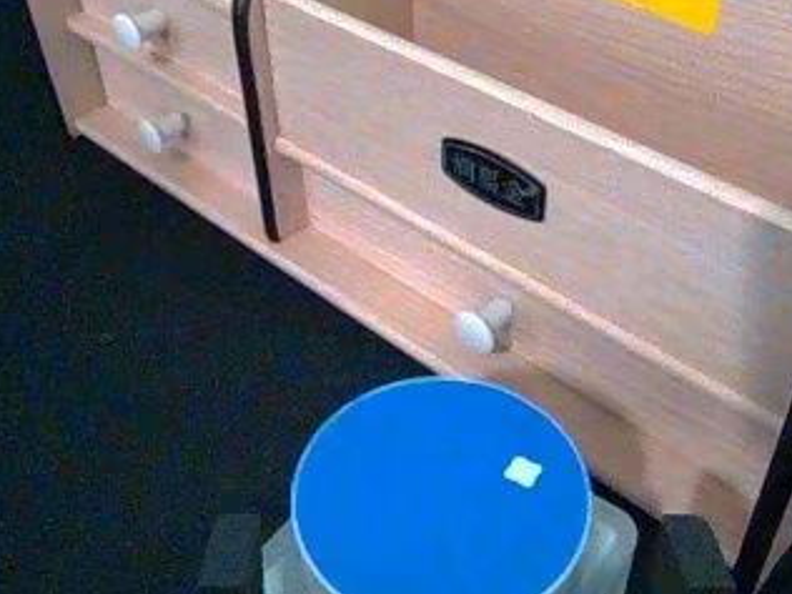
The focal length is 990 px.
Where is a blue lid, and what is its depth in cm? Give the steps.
Location: (439, 489)
Edges: (291, 503), (590, 503)
Span in pixels = 590 - 291 = 299 px
Physical span ≈ 5.2 cm
Distance from the camera = focal length * physical span / span in pixels = 990 * 5.2 / 299 = 17.2 cm
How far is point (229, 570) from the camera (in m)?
0.14
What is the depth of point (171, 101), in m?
0.32
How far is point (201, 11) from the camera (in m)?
0.28
